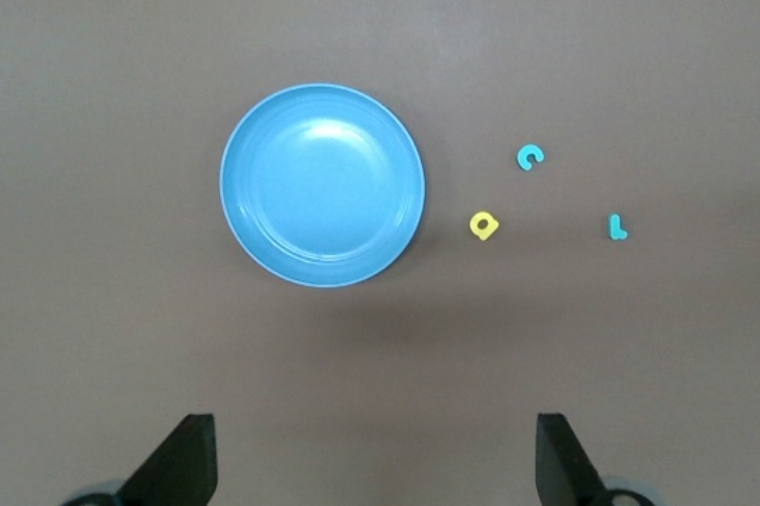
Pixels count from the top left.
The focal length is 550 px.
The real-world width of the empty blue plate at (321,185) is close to 20.1 centimetres.
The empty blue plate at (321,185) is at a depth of 54.0 centimetres.
